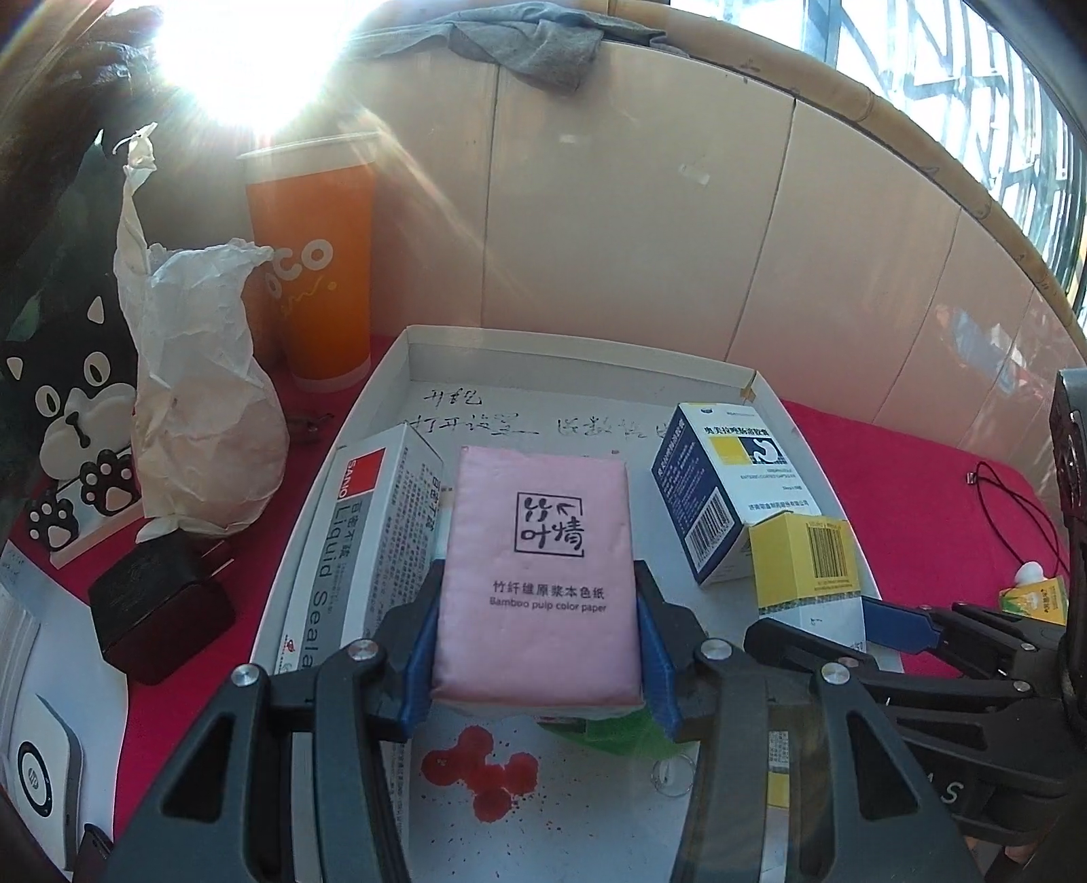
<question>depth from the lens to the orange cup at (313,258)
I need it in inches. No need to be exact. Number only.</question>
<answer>7</answer>
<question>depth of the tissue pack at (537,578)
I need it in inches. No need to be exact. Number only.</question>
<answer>4</answer>
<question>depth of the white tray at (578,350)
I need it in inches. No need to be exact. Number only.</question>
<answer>11</answer>
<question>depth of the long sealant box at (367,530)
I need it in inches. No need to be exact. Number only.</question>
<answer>5</answer>
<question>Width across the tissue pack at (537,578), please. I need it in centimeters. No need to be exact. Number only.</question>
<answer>5</answer>
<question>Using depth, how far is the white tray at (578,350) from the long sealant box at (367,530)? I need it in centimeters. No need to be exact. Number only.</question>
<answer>19</answer>
